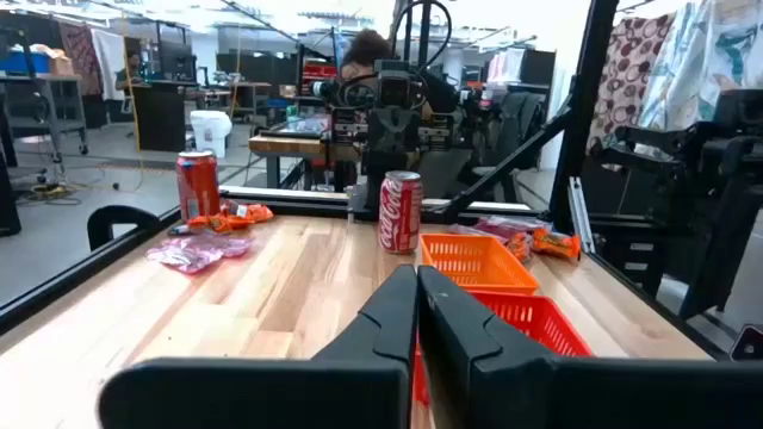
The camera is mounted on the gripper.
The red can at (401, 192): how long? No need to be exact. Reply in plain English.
Looks like 0.13 m.

